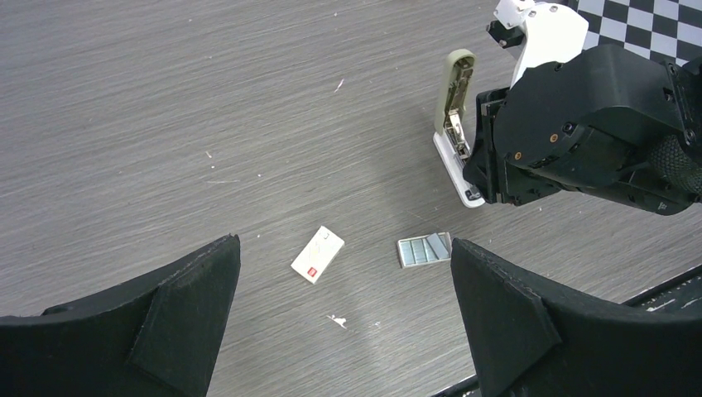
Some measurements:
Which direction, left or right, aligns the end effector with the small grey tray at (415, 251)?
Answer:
right
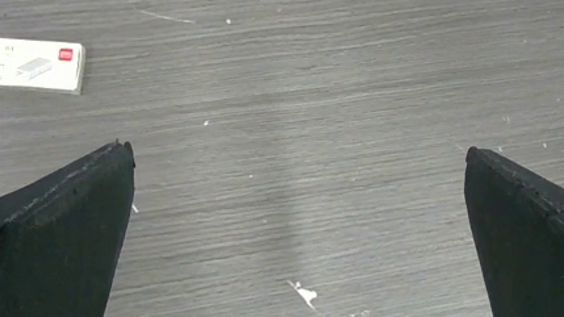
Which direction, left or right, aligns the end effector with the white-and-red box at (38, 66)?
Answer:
left
